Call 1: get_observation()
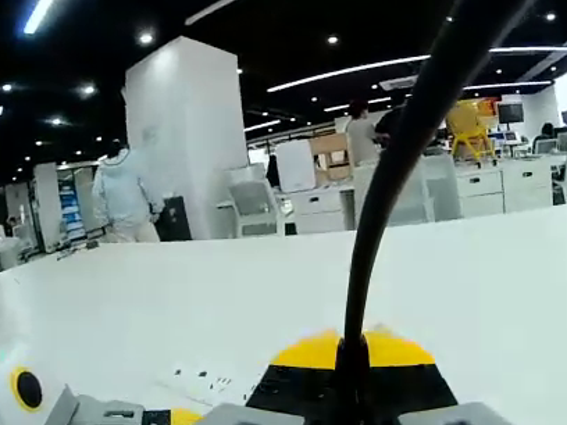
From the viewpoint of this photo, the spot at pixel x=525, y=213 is 54.9 cm away.
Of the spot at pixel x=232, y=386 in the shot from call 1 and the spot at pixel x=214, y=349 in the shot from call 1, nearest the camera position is the spot at pixel x=232, y=386 in the shot from call 1.
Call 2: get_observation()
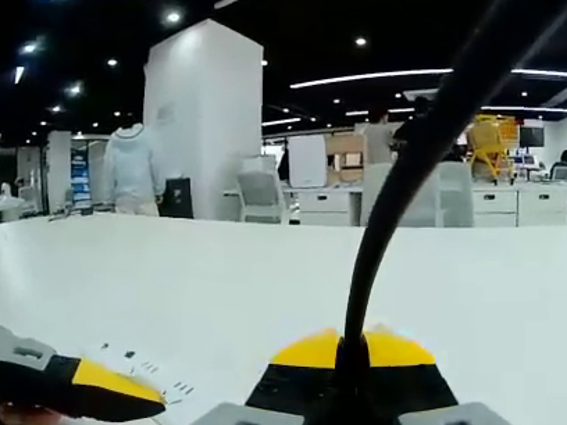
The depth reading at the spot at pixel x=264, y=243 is 62.1 cm.
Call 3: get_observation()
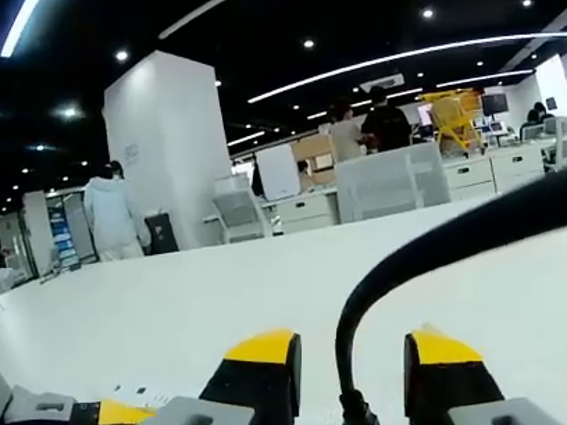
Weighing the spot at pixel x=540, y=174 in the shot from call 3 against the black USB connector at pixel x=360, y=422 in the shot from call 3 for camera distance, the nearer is the black USB connector at pixel x=360, y=422 in the shot from call 3.
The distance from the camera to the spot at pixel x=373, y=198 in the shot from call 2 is 114.2 cm.
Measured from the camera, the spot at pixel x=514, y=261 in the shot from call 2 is 33.5 cm away.
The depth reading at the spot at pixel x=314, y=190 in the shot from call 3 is 219.4 cm.
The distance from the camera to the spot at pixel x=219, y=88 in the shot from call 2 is 279.6 cm.
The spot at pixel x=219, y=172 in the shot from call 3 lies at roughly 326.0 cm from the camera.
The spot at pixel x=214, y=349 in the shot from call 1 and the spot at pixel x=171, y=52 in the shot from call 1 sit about 309.2 cm from each other.
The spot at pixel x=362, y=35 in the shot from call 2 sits 355.2 cm from the camera.
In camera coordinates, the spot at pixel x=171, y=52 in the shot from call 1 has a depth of 258.2 cm.
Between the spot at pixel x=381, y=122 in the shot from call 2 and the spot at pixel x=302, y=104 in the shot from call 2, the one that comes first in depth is the spot at pixel x=381, y=122 in the shot from call 2.
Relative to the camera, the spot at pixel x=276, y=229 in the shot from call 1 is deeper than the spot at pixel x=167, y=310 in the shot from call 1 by 200.4 cm.
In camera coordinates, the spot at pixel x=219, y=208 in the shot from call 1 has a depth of 272.5 cm.
